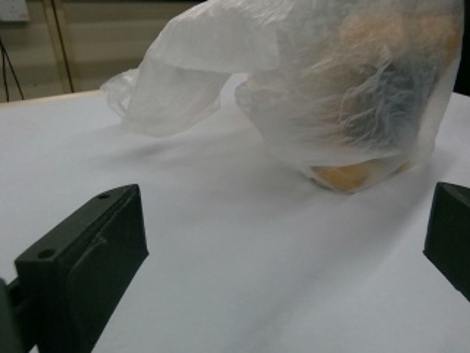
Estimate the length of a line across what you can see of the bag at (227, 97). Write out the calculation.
Real span: about 30.0 cm
Edge pixels: (107, 97), (448, 97)
Span in the image = 448 - 107 = 341 px
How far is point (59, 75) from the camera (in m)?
1.379
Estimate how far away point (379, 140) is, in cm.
20.9
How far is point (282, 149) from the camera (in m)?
0.204
